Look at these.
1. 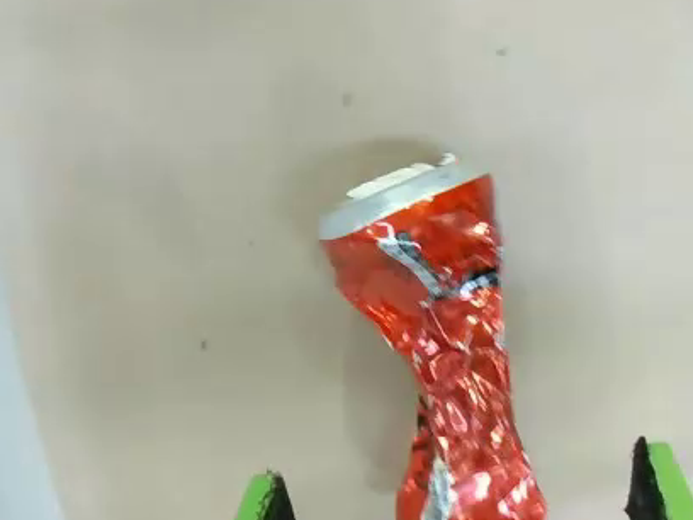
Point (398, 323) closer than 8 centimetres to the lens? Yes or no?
no
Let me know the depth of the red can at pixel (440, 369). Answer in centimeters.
16.2 centimetres
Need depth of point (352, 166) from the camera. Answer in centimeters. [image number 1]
19.6 centimetres
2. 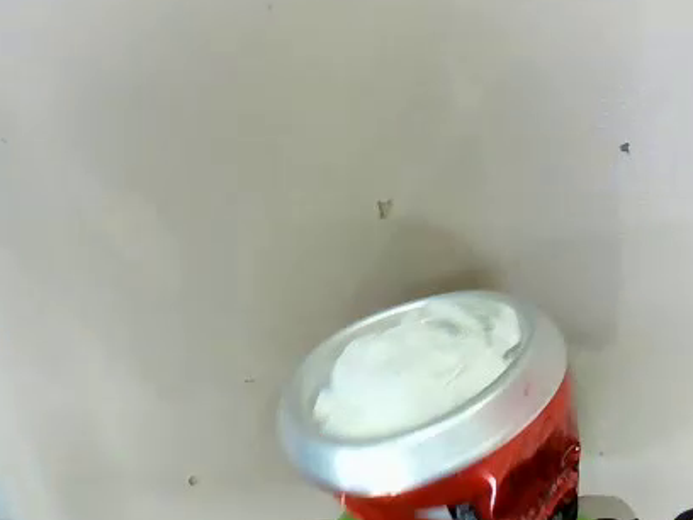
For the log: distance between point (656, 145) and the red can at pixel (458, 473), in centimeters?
7.7 centimetres
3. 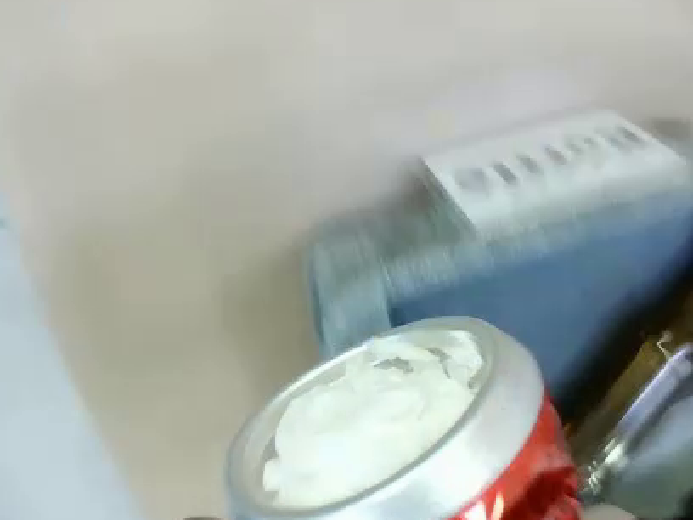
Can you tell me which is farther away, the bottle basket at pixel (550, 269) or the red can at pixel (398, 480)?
the bottle basket
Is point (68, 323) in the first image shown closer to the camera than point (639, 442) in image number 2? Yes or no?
no
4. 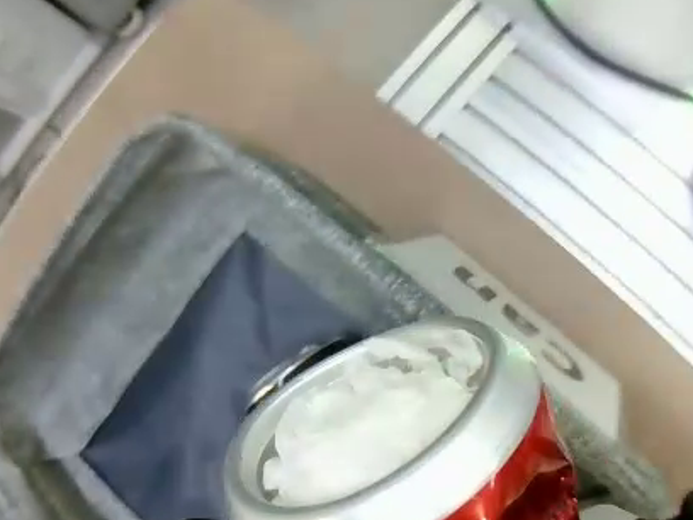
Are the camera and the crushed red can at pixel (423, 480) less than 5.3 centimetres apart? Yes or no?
no
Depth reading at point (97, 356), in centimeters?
31.1 centimetres
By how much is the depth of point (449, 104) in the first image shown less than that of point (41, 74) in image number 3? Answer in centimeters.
8.0 centimetres
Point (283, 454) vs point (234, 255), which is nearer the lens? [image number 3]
point (283, 454)
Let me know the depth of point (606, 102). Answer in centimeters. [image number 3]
31.9 centimetres
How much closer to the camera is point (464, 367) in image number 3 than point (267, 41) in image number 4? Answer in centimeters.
23.7 centimetres
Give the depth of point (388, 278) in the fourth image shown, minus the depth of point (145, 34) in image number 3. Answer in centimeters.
-5.7 centimetres
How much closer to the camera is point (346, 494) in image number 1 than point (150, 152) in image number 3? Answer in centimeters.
6.4 centimetres
